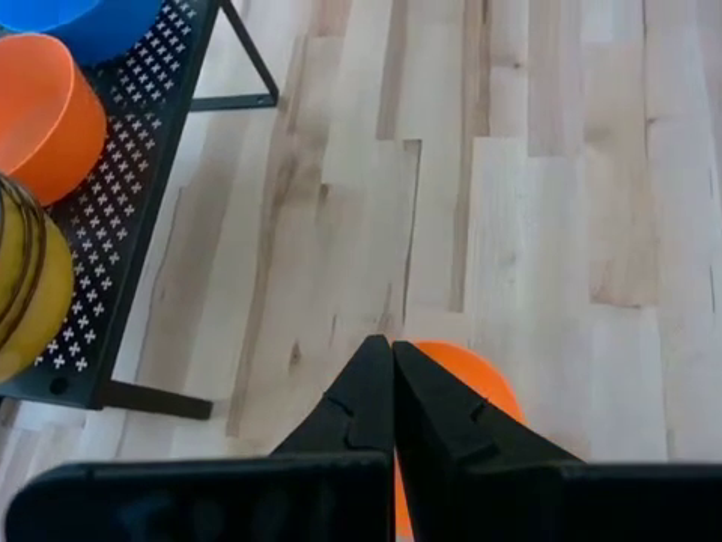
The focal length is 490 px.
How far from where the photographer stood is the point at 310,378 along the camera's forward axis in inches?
14.74

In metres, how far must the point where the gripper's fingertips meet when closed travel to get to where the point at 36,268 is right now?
0.199

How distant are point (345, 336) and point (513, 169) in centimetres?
19.2

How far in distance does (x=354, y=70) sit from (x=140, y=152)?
0.791ft

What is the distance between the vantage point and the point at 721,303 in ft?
1.077

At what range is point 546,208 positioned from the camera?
0.380m

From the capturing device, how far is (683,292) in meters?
0.336

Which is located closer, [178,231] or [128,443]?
[128,443]

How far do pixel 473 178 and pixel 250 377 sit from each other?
0.242m

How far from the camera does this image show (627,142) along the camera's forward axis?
38.4 cm

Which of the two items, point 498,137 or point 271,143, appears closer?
point 498,137

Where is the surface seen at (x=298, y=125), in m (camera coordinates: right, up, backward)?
(-0.060, 0.138, -0.464)

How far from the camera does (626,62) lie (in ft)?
1.343

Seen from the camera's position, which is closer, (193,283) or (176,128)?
(176,128)

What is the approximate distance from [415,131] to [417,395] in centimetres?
38.4

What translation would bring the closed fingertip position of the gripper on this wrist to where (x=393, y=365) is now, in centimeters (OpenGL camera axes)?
(-0.2, 0.3, 2.0)

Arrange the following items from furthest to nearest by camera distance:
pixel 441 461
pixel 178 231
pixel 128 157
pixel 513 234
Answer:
1. pixel 178 231
2. pixel 513 234
3. pixel 128 157
4. pixel 441 461

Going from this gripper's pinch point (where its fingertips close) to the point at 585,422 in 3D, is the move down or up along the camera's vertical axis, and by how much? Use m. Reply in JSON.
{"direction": "down", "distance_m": 0.080}

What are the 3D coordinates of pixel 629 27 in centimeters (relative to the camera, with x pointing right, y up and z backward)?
(23.0, 20.9, -42.0)

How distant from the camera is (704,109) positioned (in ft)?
1.244

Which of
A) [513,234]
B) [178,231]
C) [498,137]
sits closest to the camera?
[513,234]

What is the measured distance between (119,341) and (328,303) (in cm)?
16.3

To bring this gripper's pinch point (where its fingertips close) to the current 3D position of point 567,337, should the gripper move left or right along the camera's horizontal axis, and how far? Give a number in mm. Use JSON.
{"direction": "right", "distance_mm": 137}

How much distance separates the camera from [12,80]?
32.6 centimetres

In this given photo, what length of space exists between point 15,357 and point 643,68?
0.482 meters

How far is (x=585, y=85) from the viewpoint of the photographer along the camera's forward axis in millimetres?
410

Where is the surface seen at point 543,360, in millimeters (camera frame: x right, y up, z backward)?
(127, -63, -341)
